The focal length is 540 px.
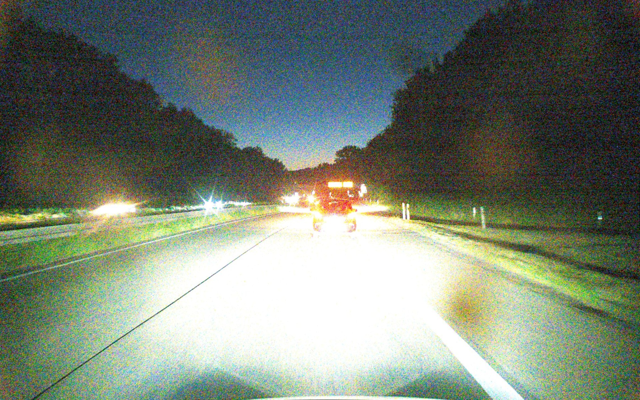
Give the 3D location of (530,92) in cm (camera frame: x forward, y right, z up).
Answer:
(3825, 1460, 708)

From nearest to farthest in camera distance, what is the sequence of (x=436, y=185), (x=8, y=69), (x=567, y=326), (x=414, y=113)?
(x=567, y=326), (x=8, y=69), (x=436, y=185), (x=414, y=113)

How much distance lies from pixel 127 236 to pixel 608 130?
27787 mm

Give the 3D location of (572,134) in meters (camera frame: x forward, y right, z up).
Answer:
(34.06, 15.65, 3.76)

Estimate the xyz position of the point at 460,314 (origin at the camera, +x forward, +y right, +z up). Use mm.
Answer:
(7357, 1848, -1529)

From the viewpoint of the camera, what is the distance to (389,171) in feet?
229

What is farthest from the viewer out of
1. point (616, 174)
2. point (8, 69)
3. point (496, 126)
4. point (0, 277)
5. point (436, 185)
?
point (436, 185)

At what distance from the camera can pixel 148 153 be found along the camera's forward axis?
187 feet

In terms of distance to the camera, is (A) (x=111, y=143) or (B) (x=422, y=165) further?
(A) (x=111, y=143)

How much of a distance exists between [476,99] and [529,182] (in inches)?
294

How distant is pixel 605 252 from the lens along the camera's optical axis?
53.1 feet

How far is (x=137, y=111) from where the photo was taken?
56954 millimetres

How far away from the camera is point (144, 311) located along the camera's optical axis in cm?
712

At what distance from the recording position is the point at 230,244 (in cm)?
1744

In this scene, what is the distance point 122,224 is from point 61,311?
37.5 ft

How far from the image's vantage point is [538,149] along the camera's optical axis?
3780 centimetres

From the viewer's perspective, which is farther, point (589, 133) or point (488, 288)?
point (589, 133)

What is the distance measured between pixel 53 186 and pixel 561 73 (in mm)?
45889

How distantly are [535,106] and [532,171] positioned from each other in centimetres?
598

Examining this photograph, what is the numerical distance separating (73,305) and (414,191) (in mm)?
57315

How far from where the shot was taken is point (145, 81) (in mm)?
71889

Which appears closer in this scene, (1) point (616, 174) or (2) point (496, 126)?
(1) point (616, 174)

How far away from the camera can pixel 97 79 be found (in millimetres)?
54660
